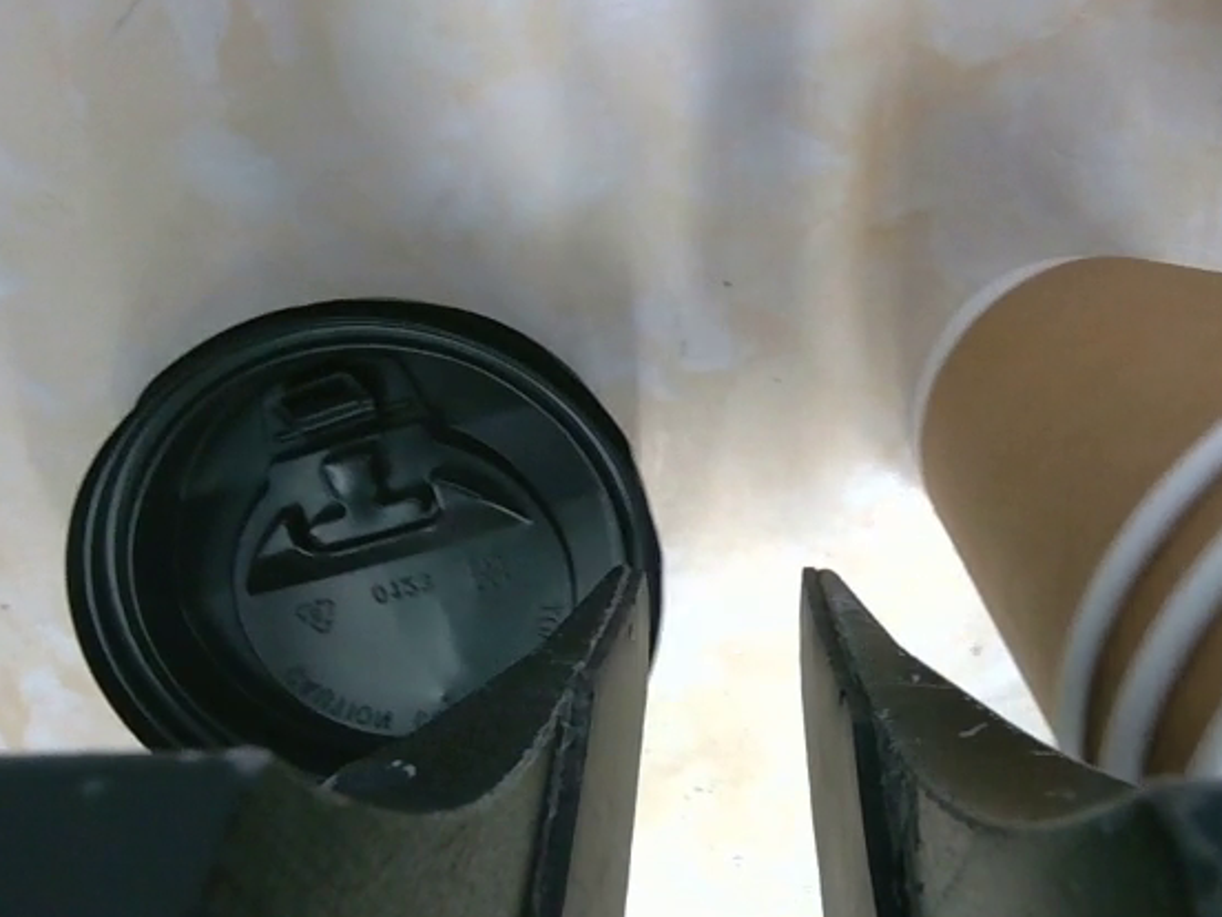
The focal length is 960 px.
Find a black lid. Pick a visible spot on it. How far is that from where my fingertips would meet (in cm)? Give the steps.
Where the fingertips would meet: pixel (722, 596), depth ≈ 14.9 cm
Black lid: pixel (364, 503), depth ≈ 16.1 cm
Forward = object depth − fingertip depth = 16.1 − 14.9 = 1.2 cm
Right of the fingertips ≈ -6.0 cm
Down from the fingertips ≈ -1.4 cm
Total distance = √(forward² + right² + down²) = √(1.2² + (-6.0)² + (-1.4)²) = 6.3 cm
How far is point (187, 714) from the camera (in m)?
0.161
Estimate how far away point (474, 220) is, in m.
0.167
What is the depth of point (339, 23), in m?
0.152
